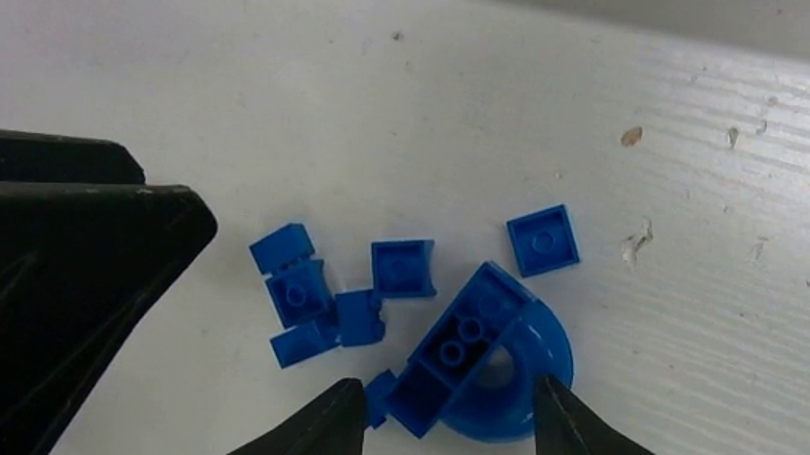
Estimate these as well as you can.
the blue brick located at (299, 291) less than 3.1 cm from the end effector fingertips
No.

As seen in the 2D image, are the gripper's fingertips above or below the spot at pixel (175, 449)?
The gripper's fingertips appear above the spot at pixel (175, 449) in the 2D image.

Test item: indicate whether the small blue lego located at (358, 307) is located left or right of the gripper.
My answer: left.

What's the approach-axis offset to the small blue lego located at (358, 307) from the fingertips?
3.2 cm along the approach axis.

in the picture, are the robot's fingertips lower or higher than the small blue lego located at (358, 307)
In the picture, the robot's fingertips appear lower than the small blue lego located at (358, 307).

